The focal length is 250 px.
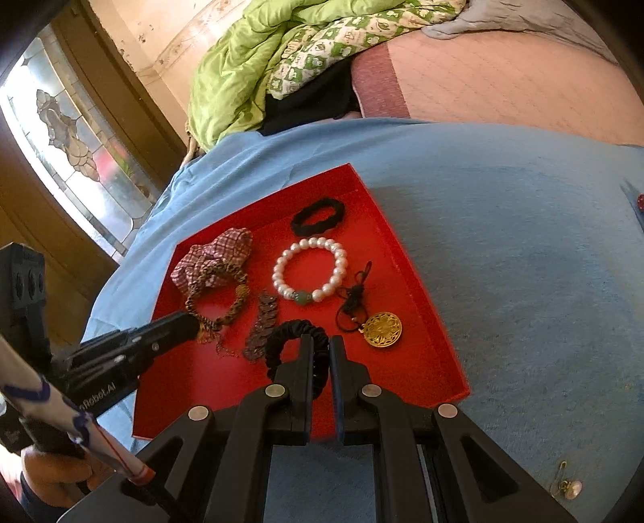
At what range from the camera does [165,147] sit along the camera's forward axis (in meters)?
0.839

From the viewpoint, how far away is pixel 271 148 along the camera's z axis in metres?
0.403

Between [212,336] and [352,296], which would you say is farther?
[212,336]

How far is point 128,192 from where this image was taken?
0.746 metres

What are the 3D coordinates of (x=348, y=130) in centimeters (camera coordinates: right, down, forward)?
(5.5, -26.4, 38.6)

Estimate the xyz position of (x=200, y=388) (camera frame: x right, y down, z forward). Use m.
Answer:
(-0.100, 0.095, 0.178)

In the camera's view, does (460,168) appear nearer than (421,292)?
No

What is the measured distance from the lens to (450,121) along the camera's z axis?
33.1cm

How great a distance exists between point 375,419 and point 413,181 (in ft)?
0.802

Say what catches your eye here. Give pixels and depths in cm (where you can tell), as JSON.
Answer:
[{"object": "plaid scrunchie", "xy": [213, 258], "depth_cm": 24.0}, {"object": "black scrunchie", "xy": [296, 334]}, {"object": "leopard hair tie", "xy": [217, 306]}, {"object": "window", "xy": [69, 133]}, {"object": "small black hair tie", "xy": [318, 217]}, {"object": "pearl bracelet", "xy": [310, 270]}]

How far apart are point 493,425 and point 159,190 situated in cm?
120.1

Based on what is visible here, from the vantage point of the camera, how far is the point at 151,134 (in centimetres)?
76.1

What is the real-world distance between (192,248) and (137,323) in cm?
15.2

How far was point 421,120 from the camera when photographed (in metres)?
0.355

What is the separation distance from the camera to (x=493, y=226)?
0.545 feet

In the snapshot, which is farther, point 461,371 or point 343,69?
point 343,69

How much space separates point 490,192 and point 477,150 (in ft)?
0.318

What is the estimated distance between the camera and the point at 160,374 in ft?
0.618
